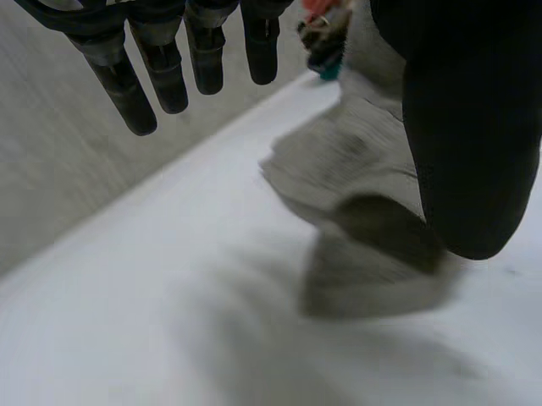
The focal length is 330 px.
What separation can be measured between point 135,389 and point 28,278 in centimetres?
41.0

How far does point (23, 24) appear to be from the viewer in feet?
1.840

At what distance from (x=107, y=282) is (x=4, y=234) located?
1.220 ft

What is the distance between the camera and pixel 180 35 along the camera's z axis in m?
0.719

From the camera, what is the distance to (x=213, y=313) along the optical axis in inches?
9.03

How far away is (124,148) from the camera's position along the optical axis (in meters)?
0.679

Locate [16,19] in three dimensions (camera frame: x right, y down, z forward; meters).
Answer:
(-0.428, -0.313, 0.555)

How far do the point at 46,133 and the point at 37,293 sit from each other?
1.046 ft

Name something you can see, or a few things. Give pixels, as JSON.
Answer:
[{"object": "towel", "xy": [365, 161]}]

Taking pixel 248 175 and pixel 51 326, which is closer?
pixel 51 326

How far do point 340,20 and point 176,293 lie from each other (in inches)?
19.78

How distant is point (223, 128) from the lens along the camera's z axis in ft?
2.602

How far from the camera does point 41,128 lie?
1.937ft

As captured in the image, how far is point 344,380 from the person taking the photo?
157 millimetres

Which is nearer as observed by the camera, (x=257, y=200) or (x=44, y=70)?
(x=257, y=200)

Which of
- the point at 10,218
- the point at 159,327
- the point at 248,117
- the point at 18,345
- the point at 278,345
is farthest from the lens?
the point at 248,117

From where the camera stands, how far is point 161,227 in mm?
410

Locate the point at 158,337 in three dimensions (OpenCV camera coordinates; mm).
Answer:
(-80, 93, 234)
